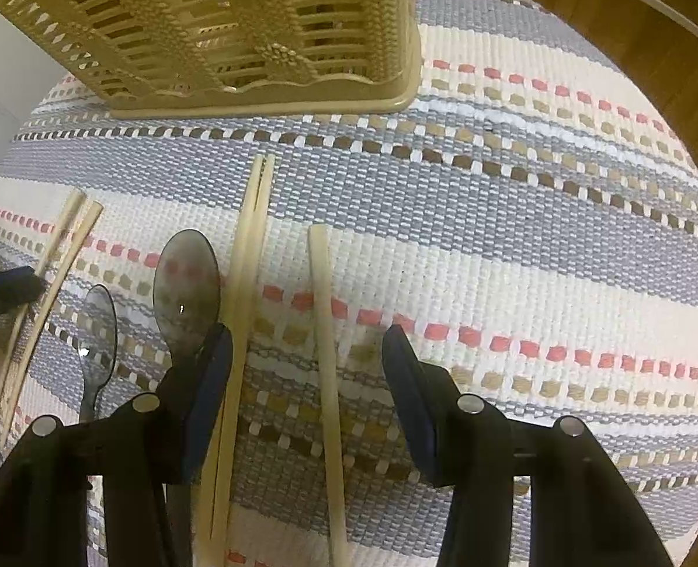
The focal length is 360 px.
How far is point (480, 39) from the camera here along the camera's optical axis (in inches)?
5.87

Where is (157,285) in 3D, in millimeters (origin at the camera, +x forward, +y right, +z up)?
(149, -88, -2)

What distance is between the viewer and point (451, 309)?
0.13 meters

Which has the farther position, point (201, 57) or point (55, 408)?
point (55, 408)

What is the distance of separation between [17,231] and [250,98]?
199 millimetres

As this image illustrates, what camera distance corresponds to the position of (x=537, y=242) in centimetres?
13.2

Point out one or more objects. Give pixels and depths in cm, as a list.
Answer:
- striped mat (516, 249): 13.2 cm
- single chopstick (326, 365): 13.3 cm

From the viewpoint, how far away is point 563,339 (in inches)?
4.90

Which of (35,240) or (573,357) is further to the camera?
(35,240)

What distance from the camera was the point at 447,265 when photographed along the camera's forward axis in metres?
0.14

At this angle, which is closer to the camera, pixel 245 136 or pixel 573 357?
pixel 573 357

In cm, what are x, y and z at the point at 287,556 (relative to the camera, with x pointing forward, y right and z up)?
(12.2, -2.2, -12.1)

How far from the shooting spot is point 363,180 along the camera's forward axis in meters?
0.14

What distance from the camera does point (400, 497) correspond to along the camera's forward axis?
4.85 inches

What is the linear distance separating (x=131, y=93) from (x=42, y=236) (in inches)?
4.43

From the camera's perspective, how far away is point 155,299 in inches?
5.83

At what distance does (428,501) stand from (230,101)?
19.7 centimetres

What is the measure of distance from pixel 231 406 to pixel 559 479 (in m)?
0.12
